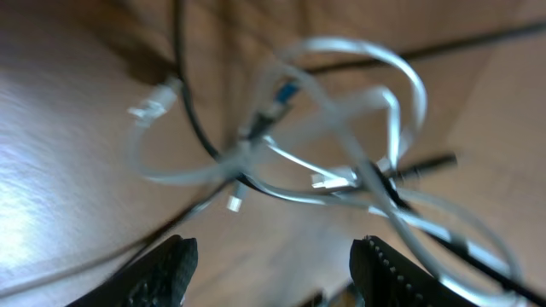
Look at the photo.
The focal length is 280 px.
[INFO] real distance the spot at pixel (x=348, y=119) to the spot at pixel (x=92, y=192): 23.5 cm
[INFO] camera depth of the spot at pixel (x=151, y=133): 14.8 cm
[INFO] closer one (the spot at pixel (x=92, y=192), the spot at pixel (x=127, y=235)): The spot at pixel (x=92, y=192)
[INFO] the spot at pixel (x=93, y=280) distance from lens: 16.6 cm
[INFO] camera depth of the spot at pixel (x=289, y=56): 19.1 cm
